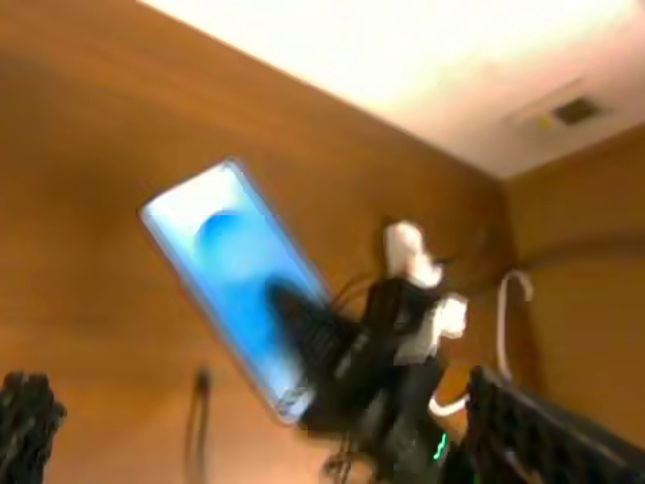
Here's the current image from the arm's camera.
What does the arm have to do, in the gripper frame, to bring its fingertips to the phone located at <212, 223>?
left 1.3 inches, down 1.6 inches and forward 7.3 inches
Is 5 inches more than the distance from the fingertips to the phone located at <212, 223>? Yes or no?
no
